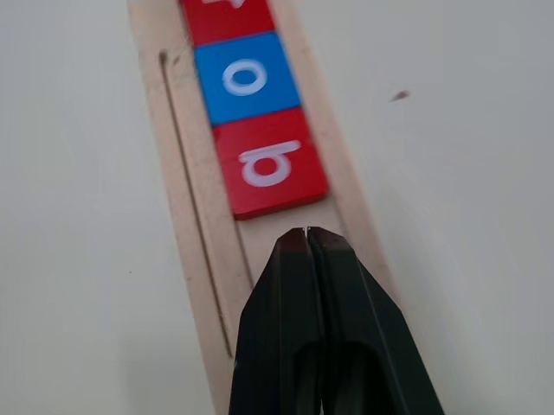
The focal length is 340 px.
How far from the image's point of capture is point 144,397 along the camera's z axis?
0.099 metres

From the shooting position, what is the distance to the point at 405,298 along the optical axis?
109 mm

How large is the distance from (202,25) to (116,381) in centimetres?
11.6

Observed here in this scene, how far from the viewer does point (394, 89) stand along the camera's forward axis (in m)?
0.125

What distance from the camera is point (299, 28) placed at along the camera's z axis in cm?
11.9

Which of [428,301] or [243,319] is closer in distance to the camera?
[243,319]

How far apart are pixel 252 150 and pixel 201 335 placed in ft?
0.186

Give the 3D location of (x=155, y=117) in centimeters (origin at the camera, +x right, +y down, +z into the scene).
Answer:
(-3.8, -2.9, 11.1)

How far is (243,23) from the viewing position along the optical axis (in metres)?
0.114

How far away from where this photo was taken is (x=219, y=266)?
0.101 m

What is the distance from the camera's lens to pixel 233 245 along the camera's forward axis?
0.103m

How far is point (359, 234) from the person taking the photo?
0.348 ft

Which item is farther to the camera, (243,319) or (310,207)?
(310,207)

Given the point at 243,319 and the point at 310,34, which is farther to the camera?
the point at 310,34

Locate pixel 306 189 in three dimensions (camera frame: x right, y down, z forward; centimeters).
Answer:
(1.0, -0.5, 10.2)

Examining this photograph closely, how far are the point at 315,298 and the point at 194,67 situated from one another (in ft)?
0.286

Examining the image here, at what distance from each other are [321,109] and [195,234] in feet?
0.191

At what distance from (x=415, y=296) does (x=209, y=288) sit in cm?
6.5

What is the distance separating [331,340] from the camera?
0.201 feet

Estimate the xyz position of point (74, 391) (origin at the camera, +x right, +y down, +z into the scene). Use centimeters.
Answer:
(-5.8, 5.4, 9.9)
